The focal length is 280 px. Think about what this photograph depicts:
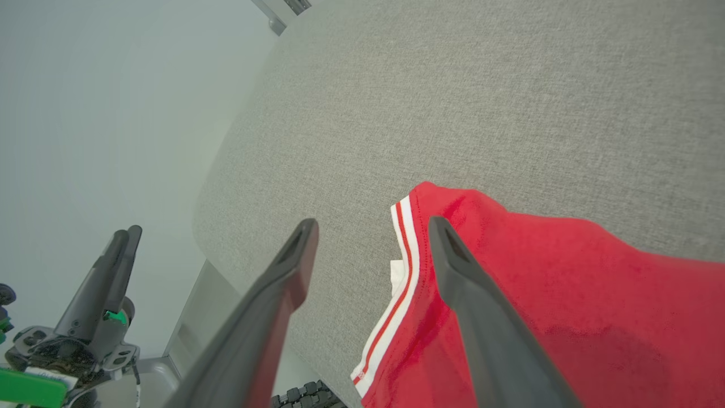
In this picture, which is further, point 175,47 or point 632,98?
point 175,47

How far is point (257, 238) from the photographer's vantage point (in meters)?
0.348

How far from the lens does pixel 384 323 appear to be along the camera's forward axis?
0.181m

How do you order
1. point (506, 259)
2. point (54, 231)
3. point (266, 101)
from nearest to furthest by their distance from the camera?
1. point (506, 259)
2. point (266, 101)
3. point (54, 231)

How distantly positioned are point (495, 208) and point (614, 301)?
0.066 m

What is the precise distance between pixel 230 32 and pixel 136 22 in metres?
0.236

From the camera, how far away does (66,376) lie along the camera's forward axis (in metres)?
0.173

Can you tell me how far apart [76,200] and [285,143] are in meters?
0.689

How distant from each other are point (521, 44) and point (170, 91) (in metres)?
0.895

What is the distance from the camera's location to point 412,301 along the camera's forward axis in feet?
0.568

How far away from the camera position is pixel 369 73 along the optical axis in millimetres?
312

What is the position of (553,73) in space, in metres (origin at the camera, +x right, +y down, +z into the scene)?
(0.138, -0.093, 0.196)

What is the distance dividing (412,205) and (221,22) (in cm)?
92.2

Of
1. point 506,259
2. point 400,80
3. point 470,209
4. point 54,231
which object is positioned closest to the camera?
point 506,259

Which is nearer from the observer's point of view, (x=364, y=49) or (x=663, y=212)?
(x=663, y=212)

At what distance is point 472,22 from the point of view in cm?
25.6

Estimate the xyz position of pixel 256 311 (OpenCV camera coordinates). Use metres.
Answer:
(-0.026, 0.027, 0.068)

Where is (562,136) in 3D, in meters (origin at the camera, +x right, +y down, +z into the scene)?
(0.132, -0.043, 0.179)

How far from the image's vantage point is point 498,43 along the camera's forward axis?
0.757ft

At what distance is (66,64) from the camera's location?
1.976 feet

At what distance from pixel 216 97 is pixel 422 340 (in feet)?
3.091

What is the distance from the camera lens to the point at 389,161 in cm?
25.4

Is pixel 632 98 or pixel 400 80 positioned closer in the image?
pixel 632 98
